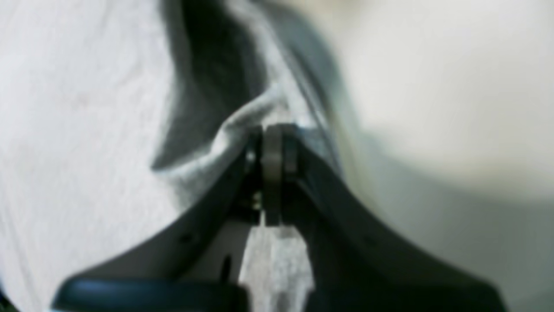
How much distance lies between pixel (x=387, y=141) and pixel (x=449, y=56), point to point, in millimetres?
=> 34
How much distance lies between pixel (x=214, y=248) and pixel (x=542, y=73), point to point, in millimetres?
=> 107
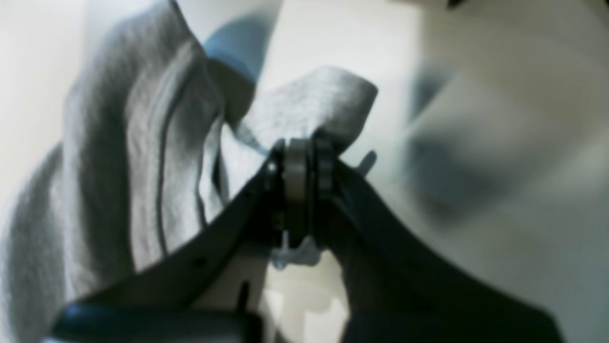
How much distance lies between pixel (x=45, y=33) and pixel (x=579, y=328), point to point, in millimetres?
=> 459
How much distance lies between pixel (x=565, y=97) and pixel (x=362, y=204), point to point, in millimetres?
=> 136
